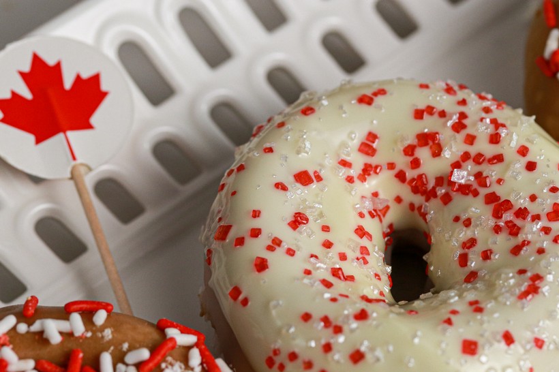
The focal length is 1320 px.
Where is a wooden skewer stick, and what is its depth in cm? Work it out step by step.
Location: (99, 236)
Endpoints: (74, 164), (130, 315)
Size in pixels = sqrt((130 - 74)^2 + (315 - 164)^2) = 161 px
Actual size ≈ 3.5 cm
Depth = focal length * actual size / size in pixels = 1320 * 3.5 / 161 = 28.7 cm
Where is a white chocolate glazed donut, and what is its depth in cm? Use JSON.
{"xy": [477, 257], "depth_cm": 27.1}
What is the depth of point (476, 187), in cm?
27.8
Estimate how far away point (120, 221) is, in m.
0.310
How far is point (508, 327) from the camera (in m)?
0.254
